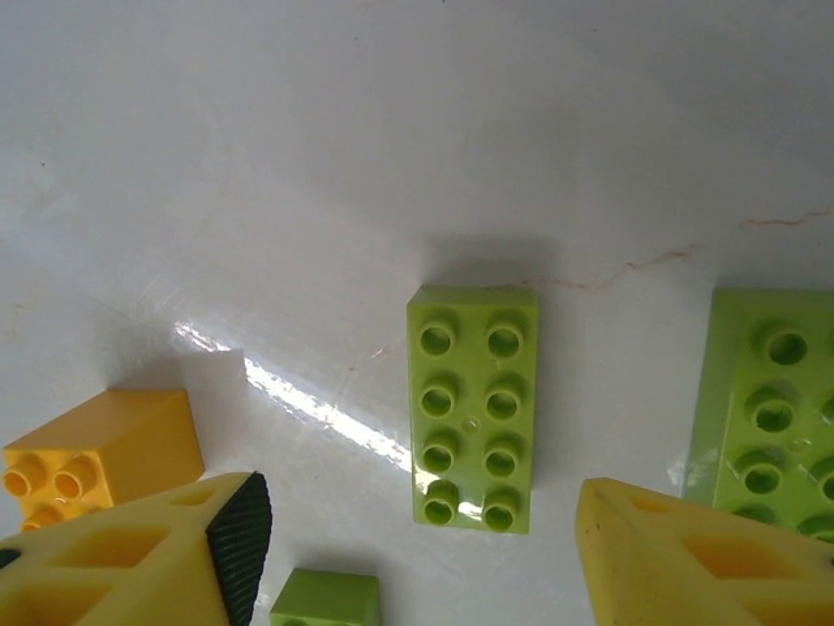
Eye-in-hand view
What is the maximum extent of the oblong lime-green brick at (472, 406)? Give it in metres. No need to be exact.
Somewhere around 0.07 metres.

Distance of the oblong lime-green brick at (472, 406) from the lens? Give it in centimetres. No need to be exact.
Around 13 centimetres.

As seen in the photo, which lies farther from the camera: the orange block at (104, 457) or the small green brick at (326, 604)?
It would be the small green brick.

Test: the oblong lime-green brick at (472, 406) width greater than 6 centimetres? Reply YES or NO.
NO

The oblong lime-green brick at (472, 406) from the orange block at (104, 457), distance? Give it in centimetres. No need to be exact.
Approximately 10 centimetres.

